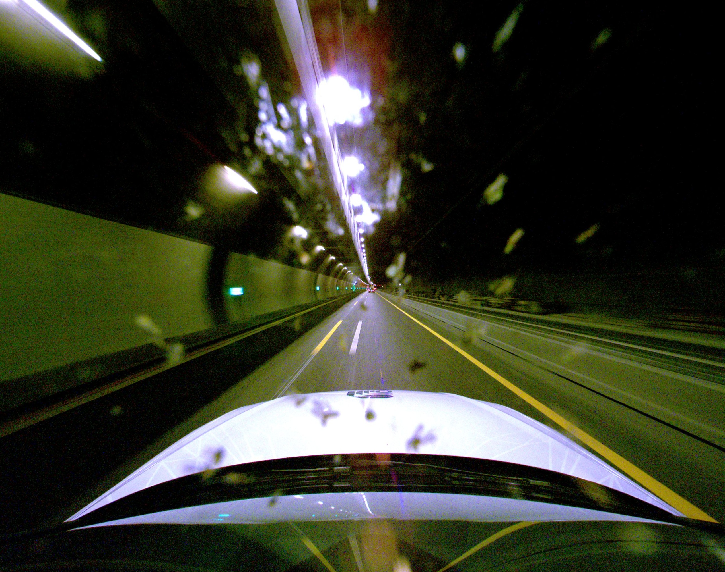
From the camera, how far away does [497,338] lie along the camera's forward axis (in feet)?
23.0

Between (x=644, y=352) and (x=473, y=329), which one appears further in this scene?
(x=473, y=329)

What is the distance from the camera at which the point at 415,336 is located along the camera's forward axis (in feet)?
28.1

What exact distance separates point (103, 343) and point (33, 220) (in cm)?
269

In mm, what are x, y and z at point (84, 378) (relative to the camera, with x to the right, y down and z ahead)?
(-4579, 1511, 4614)

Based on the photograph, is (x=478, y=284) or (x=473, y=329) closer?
(x=473, y=329)

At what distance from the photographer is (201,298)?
10.1 m

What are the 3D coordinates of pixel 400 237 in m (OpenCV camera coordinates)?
(4.94, -6.15, 35.37)

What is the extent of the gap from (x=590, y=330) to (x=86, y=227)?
1450 cm

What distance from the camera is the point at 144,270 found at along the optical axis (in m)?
7.54

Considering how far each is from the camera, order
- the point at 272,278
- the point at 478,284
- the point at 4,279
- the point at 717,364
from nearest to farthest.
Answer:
1. the point at 4,279
2. the point at 717,364
3. the point at 272,278
4. the point at 478,284

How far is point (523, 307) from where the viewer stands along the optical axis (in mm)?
16318

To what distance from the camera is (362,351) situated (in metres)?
6.71

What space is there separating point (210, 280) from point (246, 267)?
10.1 feet

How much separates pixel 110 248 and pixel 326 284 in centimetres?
3263

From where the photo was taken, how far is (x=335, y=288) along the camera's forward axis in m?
49.4

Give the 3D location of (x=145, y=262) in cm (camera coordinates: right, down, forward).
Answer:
(-587, -62, 753)

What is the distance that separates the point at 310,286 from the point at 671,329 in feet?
81.8

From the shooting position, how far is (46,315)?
17.2 feet

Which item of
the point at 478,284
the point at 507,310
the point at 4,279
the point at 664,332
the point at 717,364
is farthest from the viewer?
the point at 478,284

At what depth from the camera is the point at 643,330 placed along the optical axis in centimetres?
917

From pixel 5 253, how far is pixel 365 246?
3683 cm

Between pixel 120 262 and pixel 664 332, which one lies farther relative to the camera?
pixel 664 332
